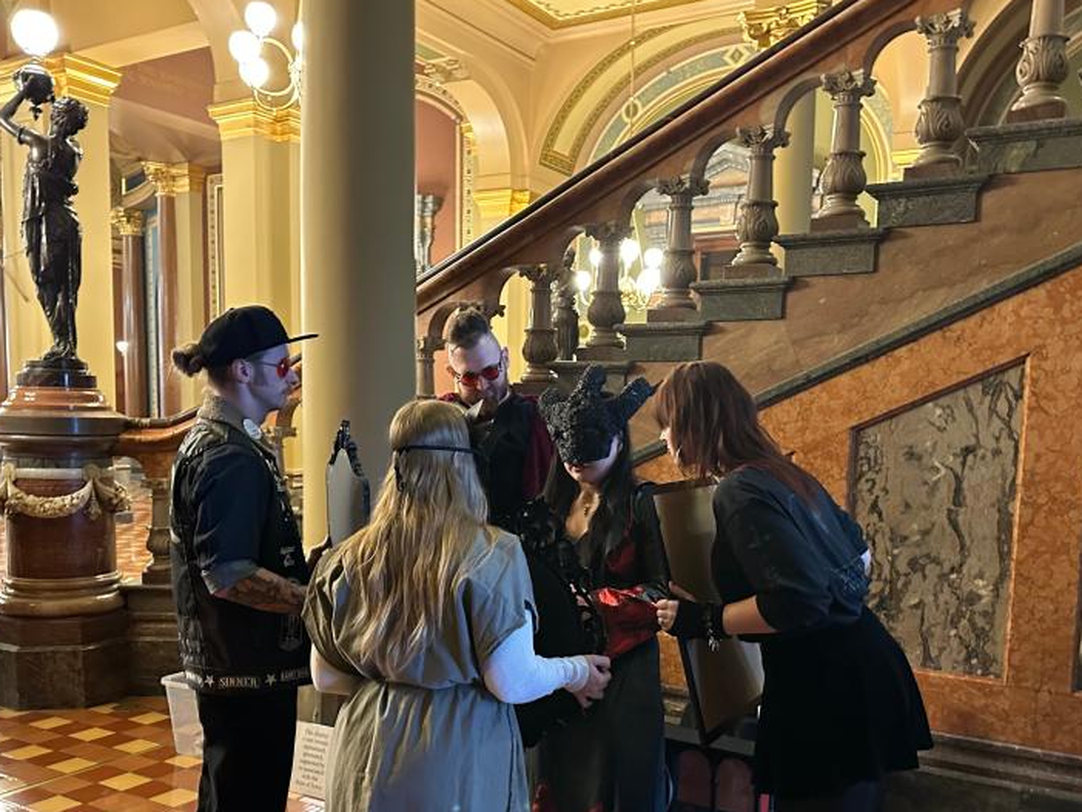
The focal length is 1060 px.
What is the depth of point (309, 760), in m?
3.846
